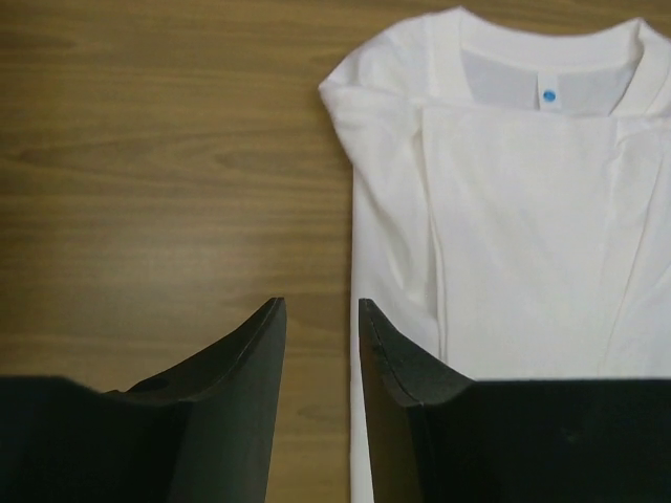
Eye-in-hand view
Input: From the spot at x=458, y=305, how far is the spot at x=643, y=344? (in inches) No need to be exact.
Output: 6
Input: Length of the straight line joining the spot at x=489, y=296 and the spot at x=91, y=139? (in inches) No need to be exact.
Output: 11
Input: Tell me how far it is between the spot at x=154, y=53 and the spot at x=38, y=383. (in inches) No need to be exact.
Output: 11
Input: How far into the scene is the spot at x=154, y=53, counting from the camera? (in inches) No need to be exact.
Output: 10
